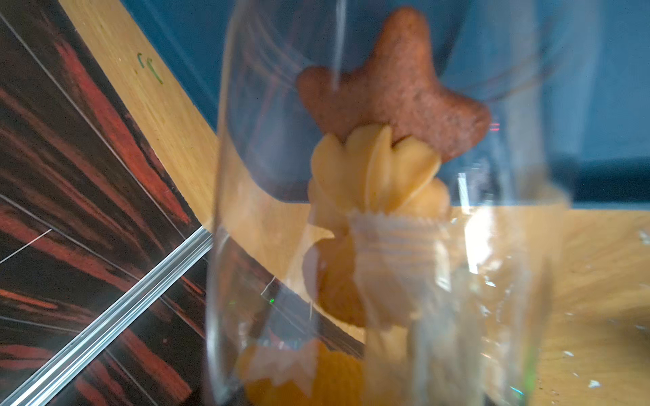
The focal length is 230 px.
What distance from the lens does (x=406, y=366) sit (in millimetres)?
64

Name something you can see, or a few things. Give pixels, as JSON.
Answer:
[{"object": "cookies", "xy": [378, 169]}, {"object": "clear jar", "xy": [246, 169]}]

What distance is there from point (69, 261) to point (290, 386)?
486 millimetres

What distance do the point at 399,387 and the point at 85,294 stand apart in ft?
1.84

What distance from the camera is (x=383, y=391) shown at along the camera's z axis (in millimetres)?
62

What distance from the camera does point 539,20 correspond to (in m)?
0.06

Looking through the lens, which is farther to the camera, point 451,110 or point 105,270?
point 105,270

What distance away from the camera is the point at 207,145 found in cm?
21.4

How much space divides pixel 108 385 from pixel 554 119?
699 mm

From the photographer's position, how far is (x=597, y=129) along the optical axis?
6.5cm

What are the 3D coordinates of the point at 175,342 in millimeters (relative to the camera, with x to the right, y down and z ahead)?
(-324, 265, 468)

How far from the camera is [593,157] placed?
0.07 metres

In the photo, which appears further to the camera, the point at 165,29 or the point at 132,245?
the point at 132,245

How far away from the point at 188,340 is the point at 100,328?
154 millimetres

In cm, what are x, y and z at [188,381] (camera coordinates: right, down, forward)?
(-28.4, 32.1, 44.4)

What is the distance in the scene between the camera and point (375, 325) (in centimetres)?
7.0

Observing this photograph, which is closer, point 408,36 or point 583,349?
point 408,36

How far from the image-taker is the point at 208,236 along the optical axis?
0.54 m
